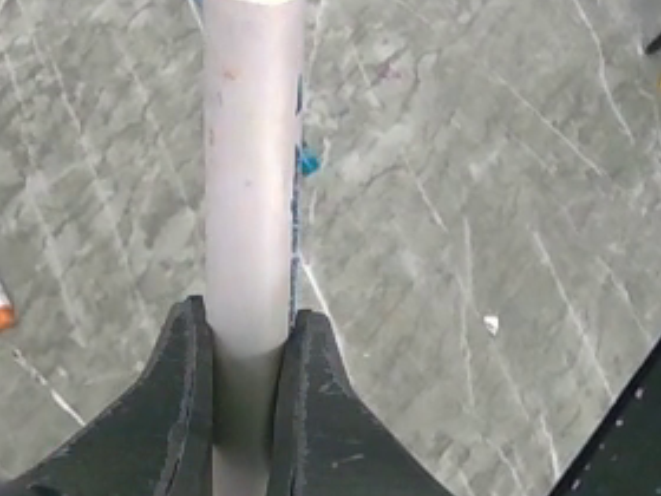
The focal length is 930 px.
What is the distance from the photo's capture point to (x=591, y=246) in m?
0.49

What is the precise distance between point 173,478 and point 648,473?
422mm

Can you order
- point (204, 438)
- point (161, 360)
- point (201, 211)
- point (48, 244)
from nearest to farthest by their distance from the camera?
1. point (204, 438)
2. point (161, 360)
3. point (48, 244)
4. point (201, 211)

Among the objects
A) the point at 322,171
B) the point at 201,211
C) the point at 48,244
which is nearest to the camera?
the point at 48,244

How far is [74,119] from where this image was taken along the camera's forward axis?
409 mm

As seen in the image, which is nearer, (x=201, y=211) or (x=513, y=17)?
(x=201, y=211)

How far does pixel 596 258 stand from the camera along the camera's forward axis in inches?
19.25

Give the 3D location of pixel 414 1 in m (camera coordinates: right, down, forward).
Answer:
(0.045, -0.134, 0.499)

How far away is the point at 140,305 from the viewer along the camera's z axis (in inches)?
15.53

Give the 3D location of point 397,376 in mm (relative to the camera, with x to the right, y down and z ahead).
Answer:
(31, 59, 428)

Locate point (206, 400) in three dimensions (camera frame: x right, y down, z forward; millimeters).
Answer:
(-14, 17, 103)

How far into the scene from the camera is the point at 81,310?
1.261ft

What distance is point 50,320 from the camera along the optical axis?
1.242ft

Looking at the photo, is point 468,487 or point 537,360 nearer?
point 468,487

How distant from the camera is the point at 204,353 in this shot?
0.12m

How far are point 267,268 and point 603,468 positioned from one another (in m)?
0.37

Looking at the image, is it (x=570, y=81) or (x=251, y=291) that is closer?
(x=251, y=291)

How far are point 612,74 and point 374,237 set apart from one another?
19.3 cm

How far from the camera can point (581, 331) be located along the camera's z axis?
472 millimetres

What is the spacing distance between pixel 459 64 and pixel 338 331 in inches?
6.58

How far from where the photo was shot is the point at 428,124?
47.7cm

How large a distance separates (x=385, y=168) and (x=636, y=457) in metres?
0.19

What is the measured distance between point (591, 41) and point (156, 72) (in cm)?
25.8
